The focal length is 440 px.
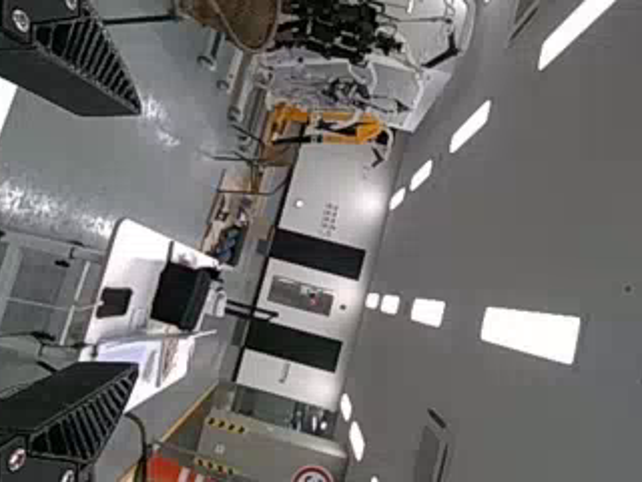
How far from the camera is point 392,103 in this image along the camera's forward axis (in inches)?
159.87

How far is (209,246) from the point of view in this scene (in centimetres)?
459.9

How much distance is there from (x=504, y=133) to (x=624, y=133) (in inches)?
70.94

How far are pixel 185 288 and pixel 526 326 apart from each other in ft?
8.077

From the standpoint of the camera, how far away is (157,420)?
190.60 inches

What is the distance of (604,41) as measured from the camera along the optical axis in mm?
2976

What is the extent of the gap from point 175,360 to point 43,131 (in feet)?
3.616

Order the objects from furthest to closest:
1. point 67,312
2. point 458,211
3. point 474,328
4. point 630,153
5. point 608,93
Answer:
1. point 458,211
2. point 474,328
3. point 608,93
4. point 630,153
5. point 67,312

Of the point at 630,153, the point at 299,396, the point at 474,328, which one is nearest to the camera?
the point at 630,153

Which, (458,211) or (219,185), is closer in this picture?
(219,185)

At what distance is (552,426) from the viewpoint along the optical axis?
2.465 m

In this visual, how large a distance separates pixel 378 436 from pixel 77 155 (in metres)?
5.179

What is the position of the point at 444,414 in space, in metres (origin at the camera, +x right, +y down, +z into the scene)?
(1.096, 1.555, 3.938)

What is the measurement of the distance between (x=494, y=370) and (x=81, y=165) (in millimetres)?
3036

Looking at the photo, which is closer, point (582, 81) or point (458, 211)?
point (582, 81)

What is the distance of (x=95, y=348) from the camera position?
3.442 ft

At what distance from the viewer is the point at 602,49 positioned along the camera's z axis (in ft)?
9.802

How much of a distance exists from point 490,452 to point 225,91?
3532mm

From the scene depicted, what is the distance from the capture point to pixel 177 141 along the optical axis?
10.377 ft

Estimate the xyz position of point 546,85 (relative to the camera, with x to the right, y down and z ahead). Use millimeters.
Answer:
(1860, -1290, 3659)

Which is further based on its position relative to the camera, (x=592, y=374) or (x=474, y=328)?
(x=474, y=328)

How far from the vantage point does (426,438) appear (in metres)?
4.173

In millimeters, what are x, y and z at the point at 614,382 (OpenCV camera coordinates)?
(1385, 670, 2110)
